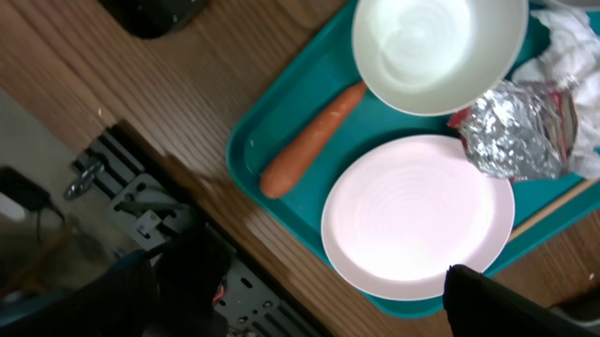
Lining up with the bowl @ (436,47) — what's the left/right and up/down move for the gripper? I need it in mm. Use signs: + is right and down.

[115, -52]

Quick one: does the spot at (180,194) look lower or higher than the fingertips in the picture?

higher

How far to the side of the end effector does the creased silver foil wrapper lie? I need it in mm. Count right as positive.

169

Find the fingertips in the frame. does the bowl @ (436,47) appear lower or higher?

higher

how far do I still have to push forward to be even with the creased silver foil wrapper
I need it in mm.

155

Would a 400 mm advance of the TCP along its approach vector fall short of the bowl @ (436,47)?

nope

